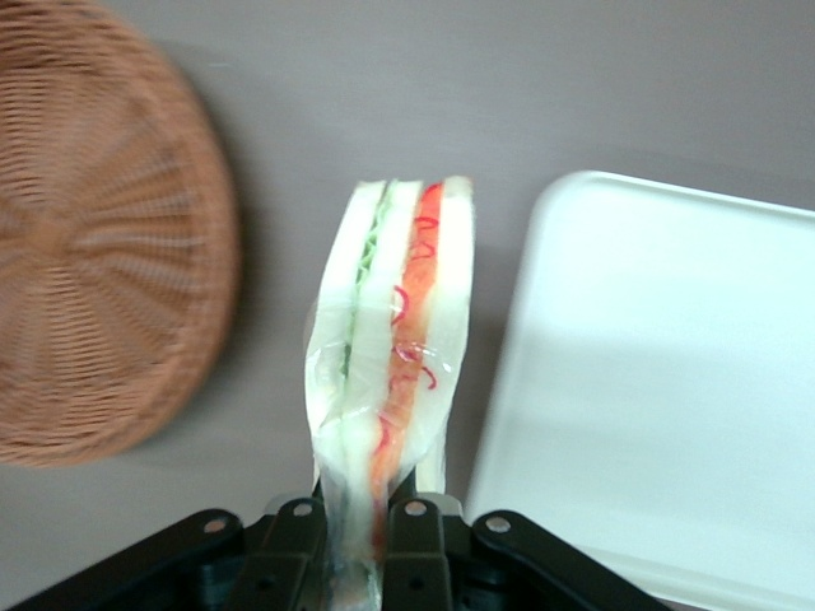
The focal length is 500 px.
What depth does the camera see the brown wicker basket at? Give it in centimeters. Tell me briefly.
32.9 cm, roughly.
